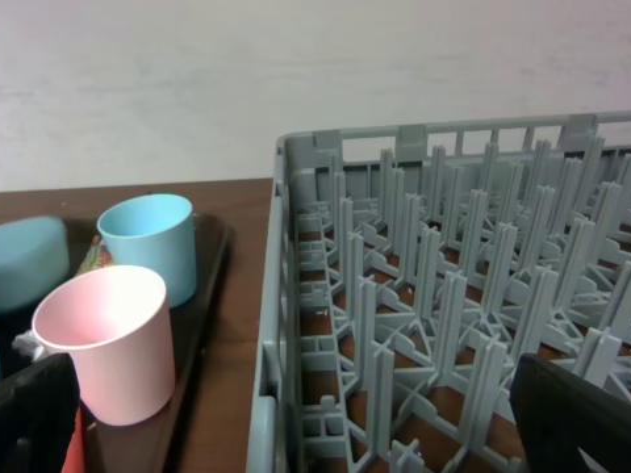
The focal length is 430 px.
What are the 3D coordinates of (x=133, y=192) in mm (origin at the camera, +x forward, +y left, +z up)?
(602, 262, 63)

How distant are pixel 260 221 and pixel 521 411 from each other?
441 millimetres

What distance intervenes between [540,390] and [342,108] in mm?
532

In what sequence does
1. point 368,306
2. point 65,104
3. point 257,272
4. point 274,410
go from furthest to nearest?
point 65,104 > point 257,272 > point 368,306 > point 274,410

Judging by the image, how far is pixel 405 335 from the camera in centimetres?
31.6

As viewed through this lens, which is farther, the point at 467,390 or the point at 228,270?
the point at 228,270

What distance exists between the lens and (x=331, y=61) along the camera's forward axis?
0.544 meters

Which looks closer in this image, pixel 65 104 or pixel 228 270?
pixel 228 270

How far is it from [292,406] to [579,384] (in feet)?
0.603

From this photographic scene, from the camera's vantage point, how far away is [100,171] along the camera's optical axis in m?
0.618

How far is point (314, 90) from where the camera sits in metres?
0.562

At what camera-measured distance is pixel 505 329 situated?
0.319 metres

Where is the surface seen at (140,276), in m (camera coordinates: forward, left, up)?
(0.277, 0.116, -0.027)

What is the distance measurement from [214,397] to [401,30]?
0.467 m

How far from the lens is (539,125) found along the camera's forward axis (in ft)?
1.558

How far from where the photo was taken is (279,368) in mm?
196

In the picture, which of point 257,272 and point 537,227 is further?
point 257,272

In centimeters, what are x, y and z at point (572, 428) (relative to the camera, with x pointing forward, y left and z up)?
(7.4, -4.4, -3.3)

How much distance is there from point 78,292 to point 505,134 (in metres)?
0.445

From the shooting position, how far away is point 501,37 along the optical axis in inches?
20.91

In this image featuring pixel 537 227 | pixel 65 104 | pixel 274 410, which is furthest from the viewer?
pixel 65 104

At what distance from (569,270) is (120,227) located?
0.358 metres

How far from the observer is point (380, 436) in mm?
241
